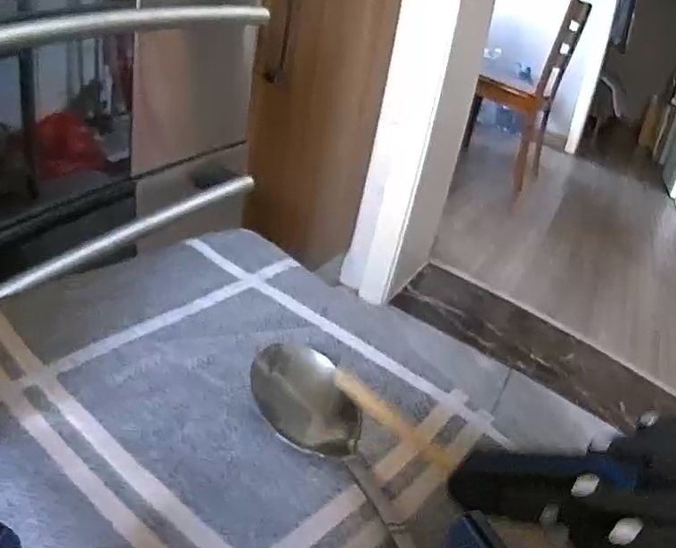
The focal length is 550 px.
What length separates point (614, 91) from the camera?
13.926 feet

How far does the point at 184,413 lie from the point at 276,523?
0.057 metres

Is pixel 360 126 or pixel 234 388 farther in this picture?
pixel 360 126

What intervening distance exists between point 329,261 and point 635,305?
44.46 inches

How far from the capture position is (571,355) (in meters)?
1.265

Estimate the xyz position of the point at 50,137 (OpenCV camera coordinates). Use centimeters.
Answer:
(-24.8, -13.3, 43.4)

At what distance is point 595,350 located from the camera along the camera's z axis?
131.9 cm

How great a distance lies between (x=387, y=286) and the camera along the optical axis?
47.96 inches

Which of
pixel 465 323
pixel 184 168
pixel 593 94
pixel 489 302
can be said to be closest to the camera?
pixel 184 168

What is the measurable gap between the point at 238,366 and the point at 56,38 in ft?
1.013

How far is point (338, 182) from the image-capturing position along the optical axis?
1.026 metres

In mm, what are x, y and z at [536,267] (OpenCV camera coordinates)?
(620, -39, 1637)

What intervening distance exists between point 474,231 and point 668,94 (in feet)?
13.248

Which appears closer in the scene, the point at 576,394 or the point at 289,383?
the point at 289,383

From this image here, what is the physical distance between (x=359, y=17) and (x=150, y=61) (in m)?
0.455

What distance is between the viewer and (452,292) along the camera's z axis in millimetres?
1364

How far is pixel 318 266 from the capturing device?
1.103 meters

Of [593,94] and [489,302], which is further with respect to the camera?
[593,94]

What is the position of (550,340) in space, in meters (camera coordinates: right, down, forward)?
(0.536, 0.144, 1.296)

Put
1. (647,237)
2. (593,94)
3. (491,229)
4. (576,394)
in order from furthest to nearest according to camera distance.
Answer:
(593,94) > (647,237) > (491,229) > (576,394)

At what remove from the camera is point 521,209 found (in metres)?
2.054

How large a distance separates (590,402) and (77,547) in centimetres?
120.2

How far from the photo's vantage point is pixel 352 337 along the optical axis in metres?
0.254
